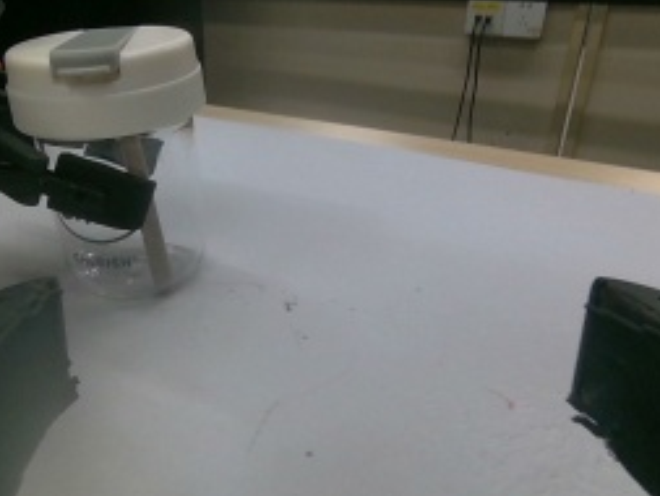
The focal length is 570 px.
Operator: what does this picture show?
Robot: a clear cup with a white lid stands on a pale table, with dark gripper parts visible around the edges.
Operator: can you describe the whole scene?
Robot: a see-through cup with a white lid and a straw-like stick inside is on the left of a pale table, with a black gripper reaching over to it. two more dark gripper fingers show at the lower left and right edges. behind the table there's a beige wall with a power outlet and dark cables plugged in.
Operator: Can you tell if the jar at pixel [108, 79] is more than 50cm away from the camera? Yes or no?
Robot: No
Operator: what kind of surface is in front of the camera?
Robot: it's a pale, whitish tabletop with a few small dark specks and faint marks on it.
